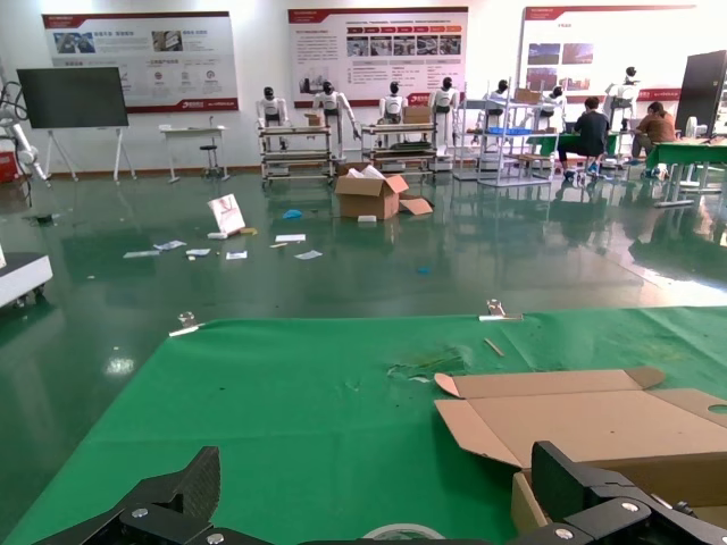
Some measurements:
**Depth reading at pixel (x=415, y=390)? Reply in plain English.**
0.61 m from the camera.

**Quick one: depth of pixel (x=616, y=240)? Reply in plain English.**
It's roughly 3.59 m from the lens.

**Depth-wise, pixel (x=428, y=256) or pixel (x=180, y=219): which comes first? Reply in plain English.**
pixel (x=428, y=256)

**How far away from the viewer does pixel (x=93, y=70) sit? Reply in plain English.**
5.40 m or so.

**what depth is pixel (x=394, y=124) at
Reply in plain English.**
The depth is 5.35 m.

